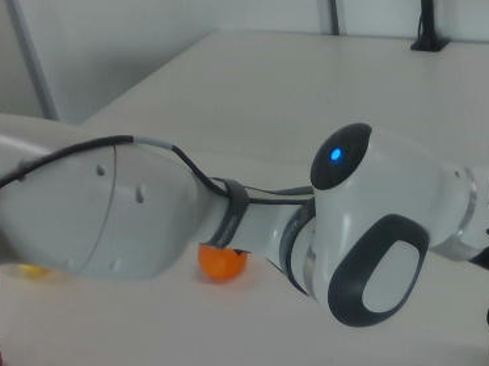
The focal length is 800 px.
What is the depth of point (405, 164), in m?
0.692
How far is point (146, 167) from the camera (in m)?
0.587
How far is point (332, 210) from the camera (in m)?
0.693
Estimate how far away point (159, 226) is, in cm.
58.5
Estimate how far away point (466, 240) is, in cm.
74.5
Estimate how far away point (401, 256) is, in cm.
69.9
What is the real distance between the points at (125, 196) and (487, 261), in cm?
38.6
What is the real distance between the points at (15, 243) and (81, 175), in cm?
6.6
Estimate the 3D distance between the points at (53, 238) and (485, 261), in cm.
42.6
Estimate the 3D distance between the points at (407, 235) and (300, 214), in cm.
12.0
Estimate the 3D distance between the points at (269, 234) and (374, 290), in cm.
13.6
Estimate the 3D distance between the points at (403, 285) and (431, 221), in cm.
6.5
